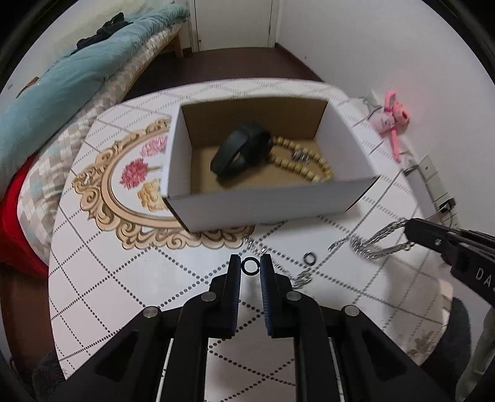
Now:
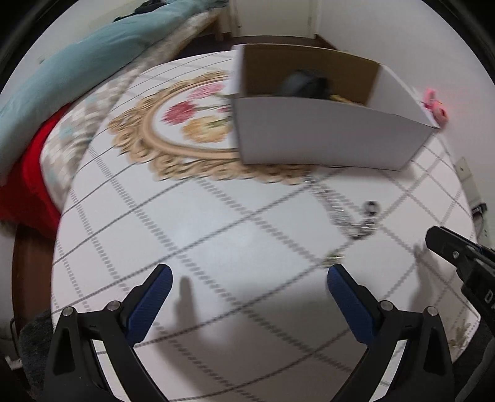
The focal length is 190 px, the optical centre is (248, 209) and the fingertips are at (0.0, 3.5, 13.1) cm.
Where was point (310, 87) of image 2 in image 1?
[247, 146]
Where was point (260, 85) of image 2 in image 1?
[205, 140]
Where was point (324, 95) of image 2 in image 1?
[266, 149]
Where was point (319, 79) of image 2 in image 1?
[259, 134]
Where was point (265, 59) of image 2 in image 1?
[207, 114]
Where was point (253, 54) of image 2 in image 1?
[191, 112]
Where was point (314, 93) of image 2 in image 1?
[253, 149]
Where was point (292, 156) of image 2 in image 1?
[232, 224]
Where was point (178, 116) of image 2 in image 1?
[133, 178]
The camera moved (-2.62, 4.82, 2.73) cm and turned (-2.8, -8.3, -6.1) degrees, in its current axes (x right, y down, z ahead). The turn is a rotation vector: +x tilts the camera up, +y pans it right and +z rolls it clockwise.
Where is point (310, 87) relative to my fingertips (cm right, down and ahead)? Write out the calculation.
Match in image 1: (247, 146)
Lens distortion: too large to triangulate
Estimated depth ≈ 14.9 cm
Right of the camera ≈ 5.9 cm
Down from the camera ≈ -11.9 cm
Offset = (right, down, depth) − fingertips = (5.9, -11.9, 14.9) − (0.0, 3.5, 13.1) = (5.9, -15.4, 1.8) cm
Would the fingertips close on that exact spot? no
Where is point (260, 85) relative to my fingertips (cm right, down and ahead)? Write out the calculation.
Match in image 1: (205, 140)
Lens distortion: too large to triangulate
Estimated depth ≈ 19.2 cm
Right of the camera ≈ 1.3 cm
Down from the camera ≈ -14.9 cm
Offset = (right, down, depth) − fingertips = (1.3, -14.9, 19.2) − (0.0, 3.5, 13.1) = (1.3, -18.4, 6.1) cm
Would the fingertips close on that exact spot? no
